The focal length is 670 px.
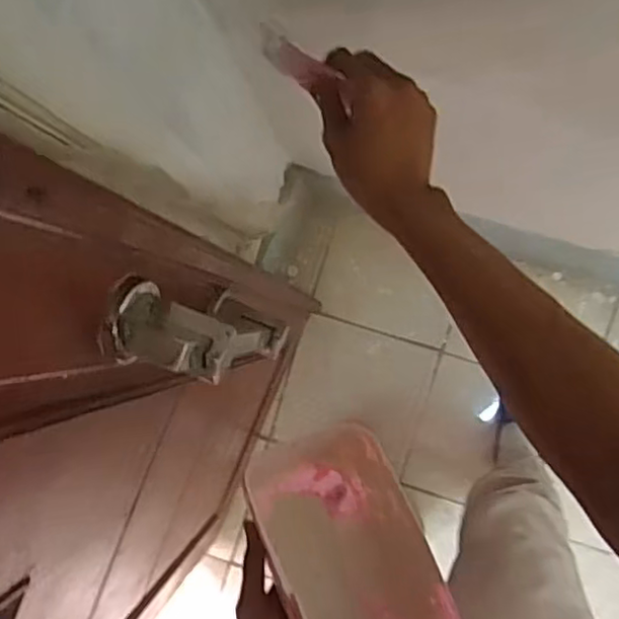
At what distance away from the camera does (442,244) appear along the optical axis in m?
0.48

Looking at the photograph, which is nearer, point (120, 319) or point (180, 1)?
point (120, 319)

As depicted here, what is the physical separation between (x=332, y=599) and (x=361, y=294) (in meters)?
0.94

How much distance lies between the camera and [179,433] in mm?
650

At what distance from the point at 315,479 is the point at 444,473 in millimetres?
893

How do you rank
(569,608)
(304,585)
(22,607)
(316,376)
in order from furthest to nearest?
(316,376)
(569,608)
(304,585)
(22,607)

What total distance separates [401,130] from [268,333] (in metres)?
0.19

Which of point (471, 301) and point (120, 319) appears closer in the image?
point (120, 319)

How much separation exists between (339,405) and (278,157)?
57.9 cm

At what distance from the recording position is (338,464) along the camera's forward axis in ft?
1.80

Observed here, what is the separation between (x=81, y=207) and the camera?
26.8 cm

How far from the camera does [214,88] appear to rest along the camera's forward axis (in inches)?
29.53

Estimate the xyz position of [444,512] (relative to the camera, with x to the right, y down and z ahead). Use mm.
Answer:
(279, 421, 1374)

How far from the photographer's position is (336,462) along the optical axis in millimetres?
549

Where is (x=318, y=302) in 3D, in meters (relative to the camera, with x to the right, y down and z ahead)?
(0.018, -0.013, 1.438)

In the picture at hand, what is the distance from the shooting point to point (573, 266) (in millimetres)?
1377

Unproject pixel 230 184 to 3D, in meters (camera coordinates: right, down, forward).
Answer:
(-0.105, -0.163, 0.898)

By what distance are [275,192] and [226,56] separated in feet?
1.25

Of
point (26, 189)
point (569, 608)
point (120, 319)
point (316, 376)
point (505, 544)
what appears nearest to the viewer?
point (26, 189)

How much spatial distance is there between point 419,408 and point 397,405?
0.05 metres

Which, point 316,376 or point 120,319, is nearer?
point 120,319

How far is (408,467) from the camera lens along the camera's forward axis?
1.41 metres

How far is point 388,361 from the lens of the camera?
1414 mm
